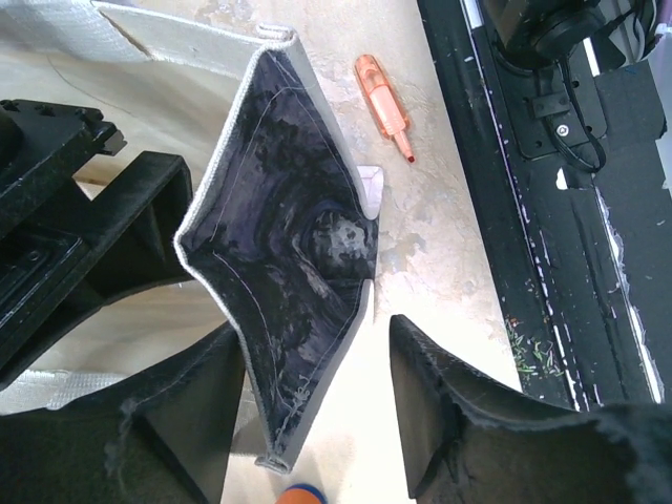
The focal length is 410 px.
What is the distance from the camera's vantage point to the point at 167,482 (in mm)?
76

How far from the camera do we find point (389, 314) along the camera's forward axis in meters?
0.40

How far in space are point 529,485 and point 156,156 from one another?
0.17 meters

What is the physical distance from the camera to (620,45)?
34.0 centimetres

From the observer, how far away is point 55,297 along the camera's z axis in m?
0.12

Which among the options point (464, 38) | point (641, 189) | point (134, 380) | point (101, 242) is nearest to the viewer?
point (134, 380)

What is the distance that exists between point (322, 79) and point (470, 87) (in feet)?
0.48

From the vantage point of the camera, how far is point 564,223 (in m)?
0.36

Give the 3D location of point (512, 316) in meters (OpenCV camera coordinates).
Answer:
(0.160, 0.057, 0.380)

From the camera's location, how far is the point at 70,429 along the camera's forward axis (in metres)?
0.05

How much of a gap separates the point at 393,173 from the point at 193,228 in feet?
1.01

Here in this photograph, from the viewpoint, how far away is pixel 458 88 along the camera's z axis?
0.39 meters

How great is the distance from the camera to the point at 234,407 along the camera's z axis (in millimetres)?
124

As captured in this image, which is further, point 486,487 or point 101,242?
point 101,242

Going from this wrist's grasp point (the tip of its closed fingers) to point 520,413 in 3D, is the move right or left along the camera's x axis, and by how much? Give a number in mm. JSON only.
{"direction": "right", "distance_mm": 36}

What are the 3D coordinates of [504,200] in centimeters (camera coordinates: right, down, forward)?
(15.1, -5.1, 37.6)

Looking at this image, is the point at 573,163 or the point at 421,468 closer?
the point at 421,468

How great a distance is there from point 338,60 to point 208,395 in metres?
0.39

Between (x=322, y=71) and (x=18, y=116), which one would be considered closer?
(x=18, y=116)

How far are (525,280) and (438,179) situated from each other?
124 millimetres

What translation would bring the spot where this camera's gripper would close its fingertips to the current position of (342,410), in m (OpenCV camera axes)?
(0.010, 0.133, 0.267)

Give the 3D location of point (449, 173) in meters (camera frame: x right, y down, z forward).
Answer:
(0.103, -0.077, 0.385)

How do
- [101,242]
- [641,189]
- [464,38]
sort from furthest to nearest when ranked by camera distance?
[464,38] > [641,189] > [101,242]

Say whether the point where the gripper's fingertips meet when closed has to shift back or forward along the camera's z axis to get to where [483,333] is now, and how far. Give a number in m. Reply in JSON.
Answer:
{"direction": "forward", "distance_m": 0.232}

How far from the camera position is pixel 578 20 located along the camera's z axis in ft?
0.83

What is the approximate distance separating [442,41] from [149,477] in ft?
1.39

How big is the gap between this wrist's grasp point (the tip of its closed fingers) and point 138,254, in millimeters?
85
